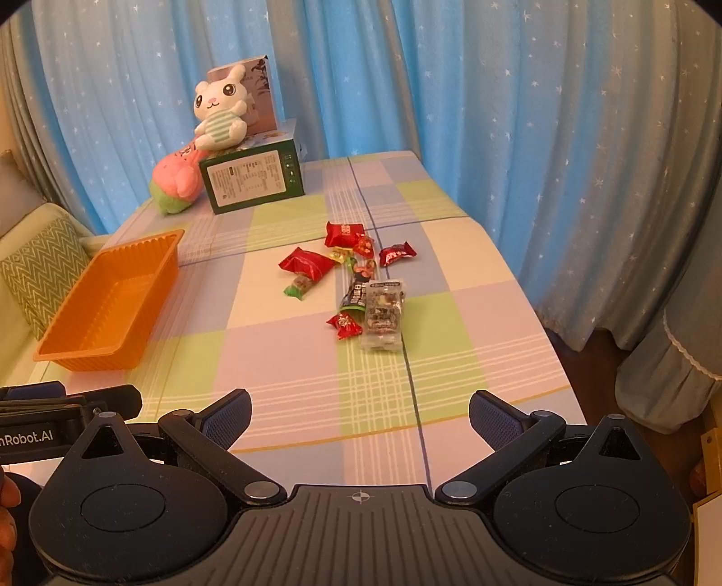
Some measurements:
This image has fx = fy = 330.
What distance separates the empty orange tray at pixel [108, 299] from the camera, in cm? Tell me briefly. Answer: 50.4 cm from the camera.
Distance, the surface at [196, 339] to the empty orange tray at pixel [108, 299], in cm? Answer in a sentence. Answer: I get 27.2 cm.
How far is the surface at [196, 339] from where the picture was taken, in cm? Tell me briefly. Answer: Approximately 41.6 cm.
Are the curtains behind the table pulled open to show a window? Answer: No, they're closed.
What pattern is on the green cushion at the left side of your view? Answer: A zigzag pattern.
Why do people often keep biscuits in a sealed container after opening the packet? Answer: A sealed container keeps out moist air, so the biscuits stay crisp for longer.
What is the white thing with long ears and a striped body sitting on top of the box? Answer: It is a stuffed toy animal that looks like a bunny.
